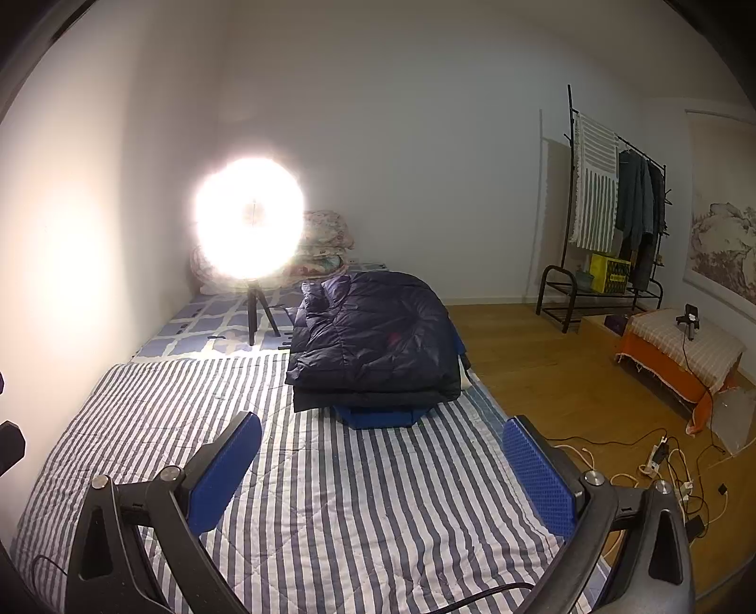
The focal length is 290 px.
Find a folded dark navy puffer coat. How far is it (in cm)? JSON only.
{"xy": [378, 345], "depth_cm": 47.9}
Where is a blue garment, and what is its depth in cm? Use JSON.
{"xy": [381, 418], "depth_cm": 47.0}
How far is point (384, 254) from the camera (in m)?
1.77
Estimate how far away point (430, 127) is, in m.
1.53
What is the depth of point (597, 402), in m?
0.96
